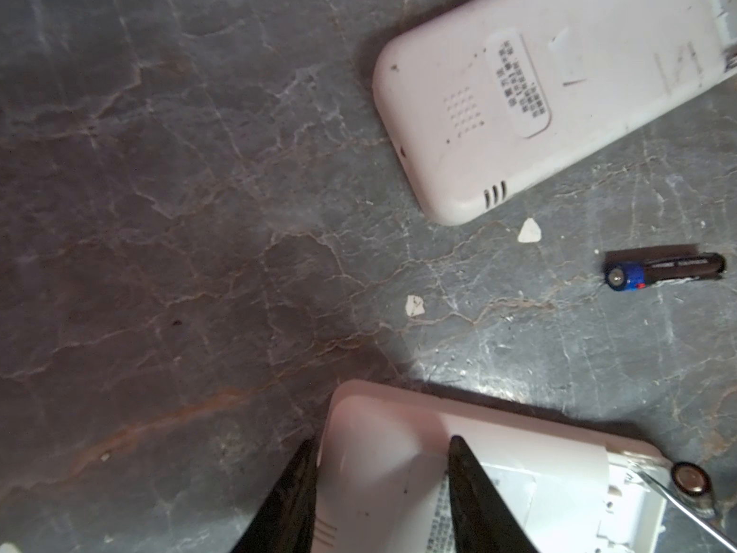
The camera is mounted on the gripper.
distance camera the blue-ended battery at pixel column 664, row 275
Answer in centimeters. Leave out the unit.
10.7
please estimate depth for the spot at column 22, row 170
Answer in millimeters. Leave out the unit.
96
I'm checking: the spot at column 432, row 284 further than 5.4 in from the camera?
no
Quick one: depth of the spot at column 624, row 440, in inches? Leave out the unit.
4.5
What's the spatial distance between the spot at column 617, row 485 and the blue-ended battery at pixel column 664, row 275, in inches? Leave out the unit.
2.8
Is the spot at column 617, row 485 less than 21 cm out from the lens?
yes
